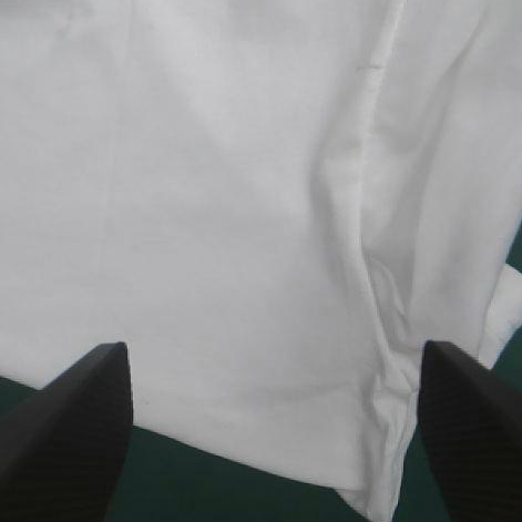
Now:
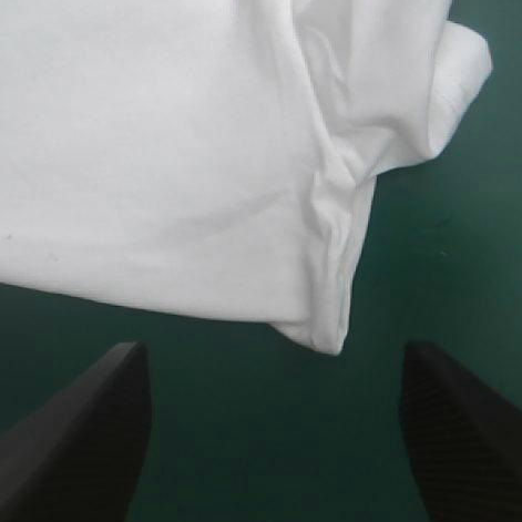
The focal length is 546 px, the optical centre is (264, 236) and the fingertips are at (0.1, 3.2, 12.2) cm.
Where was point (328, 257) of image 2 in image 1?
[385, 449]
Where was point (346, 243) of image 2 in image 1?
[400, 439]
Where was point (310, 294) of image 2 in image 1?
[366, 471]
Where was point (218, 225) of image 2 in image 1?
[289, 398]
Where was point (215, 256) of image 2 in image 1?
[284, 423]
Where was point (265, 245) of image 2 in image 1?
[328, 422]
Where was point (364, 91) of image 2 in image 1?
[421, 327]
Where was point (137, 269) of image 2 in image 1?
[217, 423]
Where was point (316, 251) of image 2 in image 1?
[374, 439]
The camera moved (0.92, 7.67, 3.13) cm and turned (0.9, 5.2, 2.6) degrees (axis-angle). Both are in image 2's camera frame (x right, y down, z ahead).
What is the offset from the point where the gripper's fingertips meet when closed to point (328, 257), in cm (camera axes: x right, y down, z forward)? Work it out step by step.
Same point in image 1: (385, 449)
Lens distortion: small
Without the rotation = (385, 449) rotated by (-0.9, -5.2, -2.6) degrees = (344, 451)
Disparity in y = 451 - 257 = 194 px
Pixels from centre = 451 - 236 = 215 px
Depth = (focal length · move down - pixels from centre · move ahead) / disparity = (546 · 7.67 - 215 · 3.13) / 194 = (4187.82 - 672.95) / 194 = 3514.87 / 194 = 18.1 cm
Right of the camera = (x - centre x) · depth / focal length = (328 - 264) · 18.1 / 546 = 2.1 cm
Down from the camera = (y - centre y) · depth / focal length = (257 - 236) · 18.1 / 546 = 0.7 cm
Offset = (right, down, depth) - fingertips = (2.1, 0.7, 18.1) - (0.1, 3.2, 12.2) = (2.0, -2.5, 5.9) cm
Is that point where the fingertips would close? no
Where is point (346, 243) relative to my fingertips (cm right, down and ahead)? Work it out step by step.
Same point in image 1: (400, 439)
Lens distortion: small
Without the rotation = (400, 439) rotated by (-0.9, -5.2, -2.6) degrees = (358, 440)
Disparity in y = 440 - 243 = 197 px
Pixels from centre = 440 - 236 = 204 px
Depth = (focal length · move down - pixels from centre · move ahead) / disparity = (546 · 7.67 - 204 · 3.13) / 197 = (4187.82 - 638.52) / 197 = 3549.3 / 197 = 18.0 cm
Right of the camera = (x - centre x) · depth / focal length = (346 - 264) · 18.0 / 546 = 2.7 cm
Down from the camera = (y - centre y) · depth / focal length = (243 - 236) · 18.0 / 546 = 0.2 cm
Offset = (right, down, depth) - fingertips = (2.7, 0.2, 18.0) - (0.1, 3.2, 12.2) = (2.6, -3.0, 5.8) cm
Is that point where the fingertips would close? no
